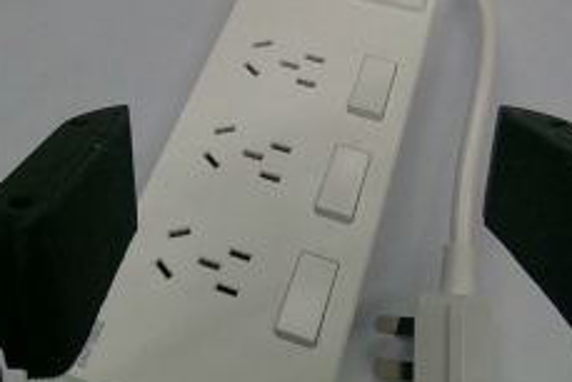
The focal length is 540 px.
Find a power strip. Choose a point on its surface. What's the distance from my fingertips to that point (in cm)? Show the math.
Where the fingertips would meet: pixel (325, 147), depth ≈ 11.2 cm
Power strip: pixel (221, 338), depth ≈ 17.7 cm
Ahead = object depth - fingertip depth = 17.7 - 11.2 = 6.5 cm
Right of the fingertips ≈ -2.8 cm
Down from the fingertips ≈ 6.3 cm
Distance = sqrt(ahead^2 + right^2 + down^2) = sqrt(6.5^2 + (-2.8)^2 + 6.3^2) = 9.5 cm
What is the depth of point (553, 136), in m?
0.089
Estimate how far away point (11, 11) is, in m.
0.279
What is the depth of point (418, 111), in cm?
24.1
